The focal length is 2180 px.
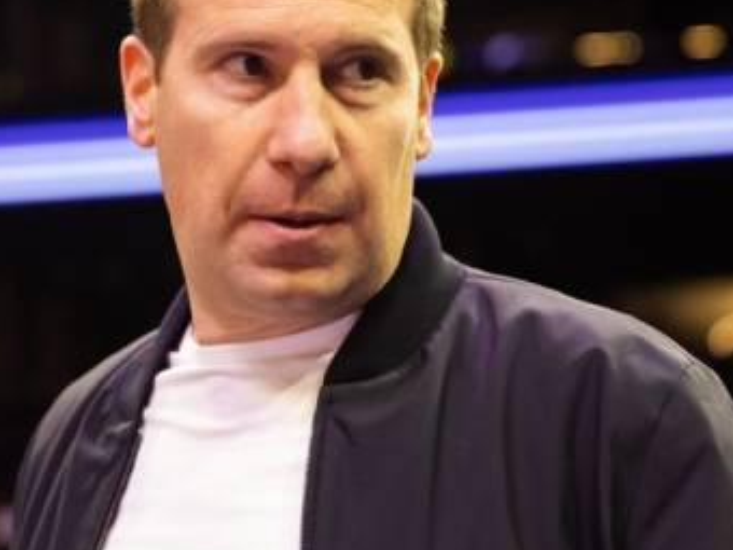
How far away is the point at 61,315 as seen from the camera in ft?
33.7

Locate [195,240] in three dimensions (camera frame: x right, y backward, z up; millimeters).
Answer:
(-141, -1800, 28)

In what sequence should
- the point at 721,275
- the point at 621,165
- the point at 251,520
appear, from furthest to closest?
the point at 721,275, the point at 621,165, the point at 251,520

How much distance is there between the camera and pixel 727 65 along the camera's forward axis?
6999 mm

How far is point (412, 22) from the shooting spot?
1773 mm

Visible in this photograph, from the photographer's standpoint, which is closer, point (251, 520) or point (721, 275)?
point (251, 520)

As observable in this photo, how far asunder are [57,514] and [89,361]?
8.18 meters

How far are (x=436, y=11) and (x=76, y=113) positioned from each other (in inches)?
230

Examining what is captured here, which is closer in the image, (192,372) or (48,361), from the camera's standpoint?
(192,372)

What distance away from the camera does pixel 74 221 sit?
7690 millimetres

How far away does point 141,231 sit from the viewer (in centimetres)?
772

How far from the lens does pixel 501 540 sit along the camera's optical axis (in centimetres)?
160

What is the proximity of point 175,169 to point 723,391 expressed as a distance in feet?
1.58

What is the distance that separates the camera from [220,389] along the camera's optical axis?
6.01ft

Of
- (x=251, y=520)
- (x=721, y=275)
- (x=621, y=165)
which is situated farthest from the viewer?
(x=721, y=275)

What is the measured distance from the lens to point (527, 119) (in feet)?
23.6

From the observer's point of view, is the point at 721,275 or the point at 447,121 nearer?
the point at 447,121

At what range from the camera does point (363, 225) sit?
68.2 inches

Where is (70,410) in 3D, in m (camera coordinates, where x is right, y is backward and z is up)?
(-0.27, -2.02, -0.13)

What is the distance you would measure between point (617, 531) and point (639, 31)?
21.8 ft

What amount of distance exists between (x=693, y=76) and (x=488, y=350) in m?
5.45

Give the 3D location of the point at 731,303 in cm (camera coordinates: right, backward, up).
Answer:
(168, -998, -13)

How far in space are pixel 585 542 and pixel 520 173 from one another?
5636mm
